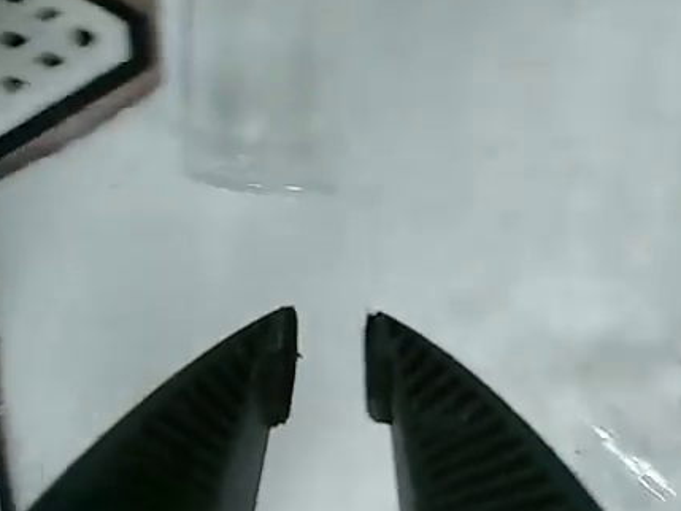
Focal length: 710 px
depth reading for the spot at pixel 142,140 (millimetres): 209
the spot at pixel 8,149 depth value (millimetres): 207
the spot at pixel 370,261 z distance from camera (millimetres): 217
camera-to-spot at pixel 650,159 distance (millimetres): 212
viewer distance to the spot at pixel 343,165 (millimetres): 212
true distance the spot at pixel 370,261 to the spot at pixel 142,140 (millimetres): 75
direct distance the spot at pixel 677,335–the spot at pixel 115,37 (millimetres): 189
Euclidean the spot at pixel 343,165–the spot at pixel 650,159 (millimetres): 92
